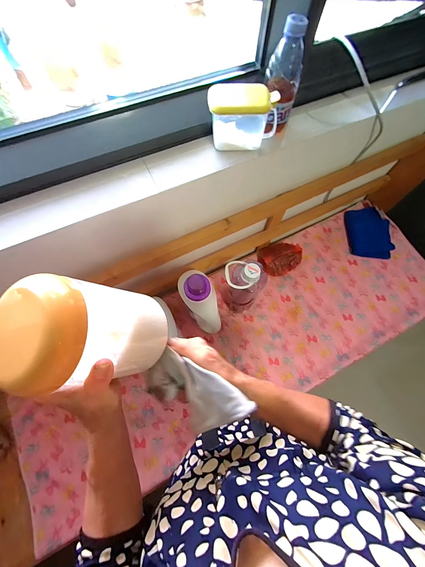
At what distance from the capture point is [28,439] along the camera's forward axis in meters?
0.657

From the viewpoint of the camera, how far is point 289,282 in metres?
0.835

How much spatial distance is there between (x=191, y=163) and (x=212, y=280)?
441 millimetres

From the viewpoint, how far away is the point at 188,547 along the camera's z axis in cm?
21.0

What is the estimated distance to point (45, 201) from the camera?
42.0 centimetres

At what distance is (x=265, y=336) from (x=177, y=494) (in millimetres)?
558

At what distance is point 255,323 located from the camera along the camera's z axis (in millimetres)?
798

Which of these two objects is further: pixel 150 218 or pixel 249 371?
pixel 249 371

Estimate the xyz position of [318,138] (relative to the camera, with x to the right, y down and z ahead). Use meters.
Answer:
(0.227, -0.311, 0.497)

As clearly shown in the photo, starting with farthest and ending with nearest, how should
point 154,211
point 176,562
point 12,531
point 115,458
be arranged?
1. point 12,531
2. point 154,211
3. point 115,458
4. point 176,562

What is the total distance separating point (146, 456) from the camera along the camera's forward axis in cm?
66.1

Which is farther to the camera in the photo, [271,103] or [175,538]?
[271,103]

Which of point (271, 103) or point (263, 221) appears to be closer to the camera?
point (271, 103)

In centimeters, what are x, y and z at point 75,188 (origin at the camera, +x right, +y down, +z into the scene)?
(-25.7, -17.9, 43.4)

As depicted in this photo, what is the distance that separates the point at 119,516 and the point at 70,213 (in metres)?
0.444

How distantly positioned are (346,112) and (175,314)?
72.8 centimetres

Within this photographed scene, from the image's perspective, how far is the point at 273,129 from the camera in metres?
0.452

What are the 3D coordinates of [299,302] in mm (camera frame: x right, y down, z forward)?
(307, 69, 819)

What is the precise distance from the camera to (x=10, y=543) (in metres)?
0.603

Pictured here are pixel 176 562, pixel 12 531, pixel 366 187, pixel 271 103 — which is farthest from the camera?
pixel 366 187

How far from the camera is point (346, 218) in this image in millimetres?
972

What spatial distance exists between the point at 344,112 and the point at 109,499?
85.3cm

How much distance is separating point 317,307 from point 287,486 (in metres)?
0.676
